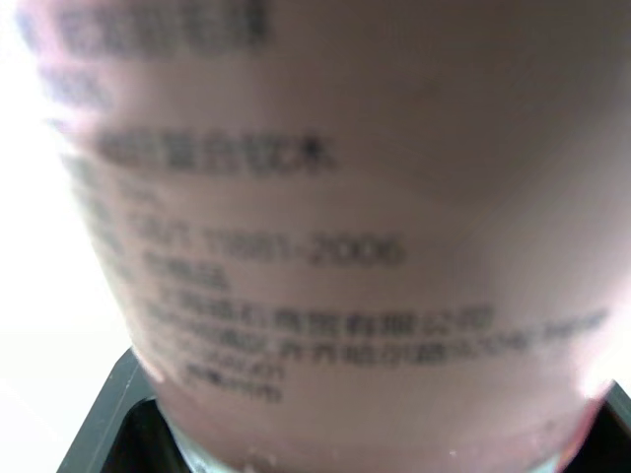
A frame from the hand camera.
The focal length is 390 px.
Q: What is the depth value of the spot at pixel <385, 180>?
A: The spot at pixel <385, 180> sits about 52 millimetres away.
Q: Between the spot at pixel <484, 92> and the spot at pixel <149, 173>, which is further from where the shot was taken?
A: The spot at pixel <149, 173> is farther.
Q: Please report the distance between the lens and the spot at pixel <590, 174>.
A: The camera is 48 millimetres from the spot at pixel <590, 174>.
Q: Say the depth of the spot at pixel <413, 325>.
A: Approximately 60 millimetres.
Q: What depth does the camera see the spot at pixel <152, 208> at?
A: 77 millimetres.
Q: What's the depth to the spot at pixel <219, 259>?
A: I'd say 72 millimetres.
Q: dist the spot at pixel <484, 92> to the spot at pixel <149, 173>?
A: Roughly 58 millimetres.
